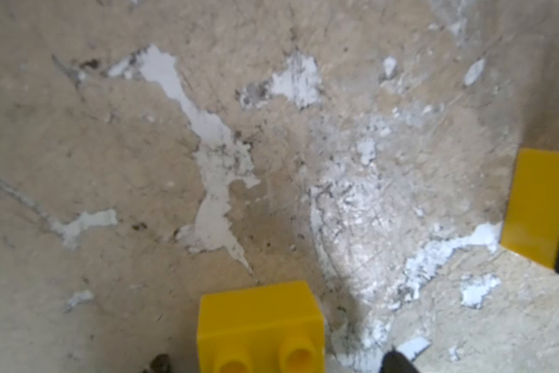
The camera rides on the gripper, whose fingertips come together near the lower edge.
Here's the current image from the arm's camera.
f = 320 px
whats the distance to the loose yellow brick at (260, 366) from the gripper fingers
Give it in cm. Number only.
2.1
